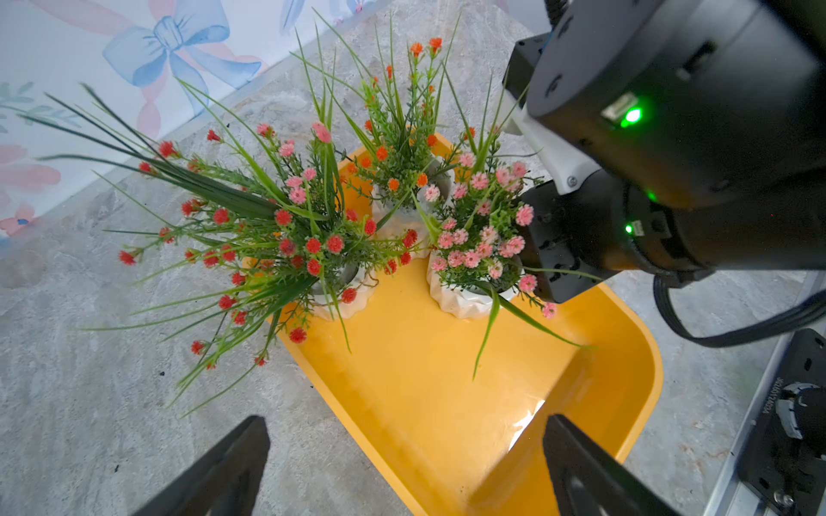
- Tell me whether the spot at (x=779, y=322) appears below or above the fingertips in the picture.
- The spot at (x=779, y=322) appears above the fingertips in the picture.
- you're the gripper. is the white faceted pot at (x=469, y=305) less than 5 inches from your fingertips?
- Nope.
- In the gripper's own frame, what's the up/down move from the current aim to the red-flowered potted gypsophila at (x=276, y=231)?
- Looks like 0.8 inches up.
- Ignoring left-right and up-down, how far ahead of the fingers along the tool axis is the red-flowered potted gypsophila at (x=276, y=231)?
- Around 4.4 inches to go.
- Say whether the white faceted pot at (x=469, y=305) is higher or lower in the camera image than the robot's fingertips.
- The white faceted pot at (x=469, y=305) is higher in the camera image.
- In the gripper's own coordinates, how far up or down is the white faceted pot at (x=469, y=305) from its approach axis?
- Move the gripper 2.9 inches down.
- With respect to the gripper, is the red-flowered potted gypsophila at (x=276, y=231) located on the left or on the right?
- My answer: left.
